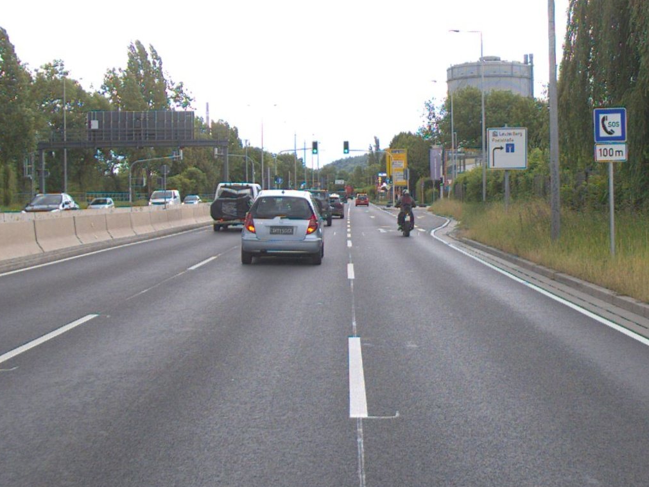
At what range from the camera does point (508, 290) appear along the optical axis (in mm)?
16899

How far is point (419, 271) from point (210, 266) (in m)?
4.50

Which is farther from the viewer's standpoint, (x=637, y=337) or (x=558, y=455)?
(x=637, y=337)

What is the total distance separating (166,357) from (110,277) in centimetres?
963

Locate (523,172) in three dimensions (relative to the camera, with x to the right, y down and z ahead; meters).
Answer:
(10.78, -3.64, 55.45)

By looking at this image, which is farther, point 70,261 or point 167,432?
point 70,261

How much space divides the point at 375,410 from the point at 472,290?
31.4 feet

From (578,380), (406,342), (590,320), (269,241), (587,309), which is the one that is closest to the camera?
(578,380)

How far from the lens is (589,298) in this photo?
15.5 m

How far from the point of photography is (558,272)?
62.5ft

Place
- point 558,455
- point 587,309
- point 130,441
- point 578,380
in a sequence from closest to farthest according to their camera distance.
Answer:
1. point 558,455
2. point 130,441
3. point 578,380
4. point 587,309

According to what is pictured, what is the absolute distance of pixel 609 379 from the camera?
869 cm

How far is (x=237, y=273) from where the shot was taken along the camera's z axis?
20.6 m

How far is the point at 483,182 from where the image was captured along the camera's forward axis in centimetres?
6573

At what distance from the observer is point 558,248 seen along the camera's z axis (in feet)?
72.2

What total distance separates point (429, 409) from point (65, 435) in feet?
8.29

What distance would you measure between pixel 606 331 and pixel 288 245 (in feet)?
35.8

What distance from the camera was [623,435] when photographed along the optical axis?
263 inches

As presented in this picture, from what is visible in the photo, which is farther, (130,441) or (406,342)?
(406,342)

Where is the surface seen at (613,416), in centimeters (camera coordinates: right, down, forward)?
(202, 116, 718)

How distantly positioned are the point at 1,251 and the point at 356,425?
16311mm

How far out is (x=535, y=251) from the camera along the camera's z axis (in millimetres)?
22342

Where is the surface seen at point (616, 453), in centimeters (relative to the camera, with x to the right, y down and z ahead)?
(176, 121, 618)
